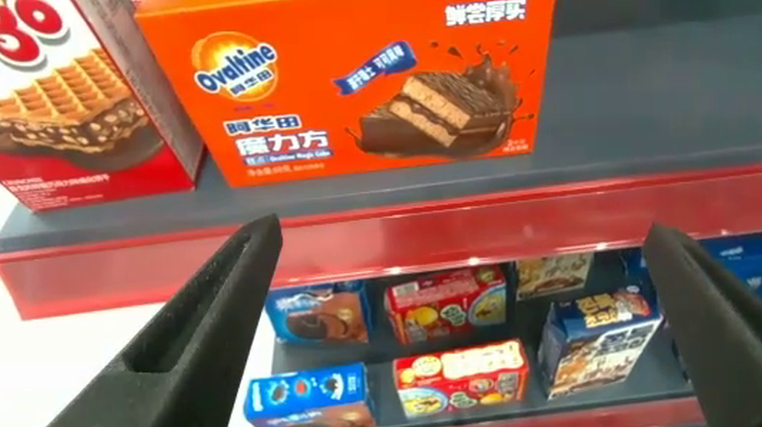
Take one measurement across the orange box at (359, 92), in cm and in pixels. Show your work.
Physical size ≈ 17.2 cm
Edges: (177, 92), (541, 92)
Size in the image = 541 − 177 = 364 px
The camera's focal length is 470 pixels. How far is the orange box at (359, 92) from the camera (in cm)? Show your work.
Depth = focal length × physical size ÷ size in the image = 470 × 17.2 ÷ 364 = 22.2 cm
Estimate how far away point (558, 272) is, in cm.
62.5
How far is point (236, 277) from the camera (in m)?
0.097
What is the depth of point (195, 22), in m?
0.191
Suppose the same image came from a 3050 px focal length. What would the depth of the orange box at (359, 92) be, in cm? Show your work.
Depth = focal length × physical size ÷ size in the image = 3050 × 17.2 ÷ 364 = 144.1 cm
